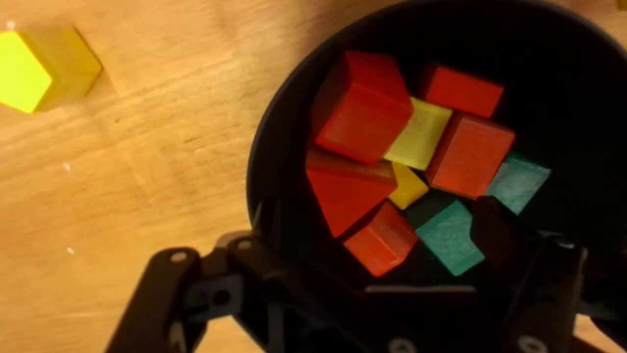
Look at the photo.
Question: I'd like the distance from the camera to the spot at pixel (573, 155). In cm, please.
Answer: roughly 17.5 cm

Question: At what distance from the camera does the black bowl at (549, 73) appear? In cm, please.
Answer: roughly 16.2 cm

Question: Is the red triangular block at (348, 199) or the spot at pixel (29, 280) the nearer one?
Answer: the red triangular block at (348, 199)

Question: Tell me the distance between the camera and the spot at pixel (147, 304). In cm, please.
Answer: roughly 8.7 cm

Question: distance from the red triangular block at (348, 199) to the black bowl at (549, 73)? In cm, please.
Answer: roughly 10.7 cm

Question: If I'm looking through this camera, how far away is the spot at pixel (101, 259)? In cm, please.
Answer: roughly 27.6 cm

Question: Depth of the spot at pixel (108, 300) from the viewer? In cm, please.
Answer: roughly 29.4 cm

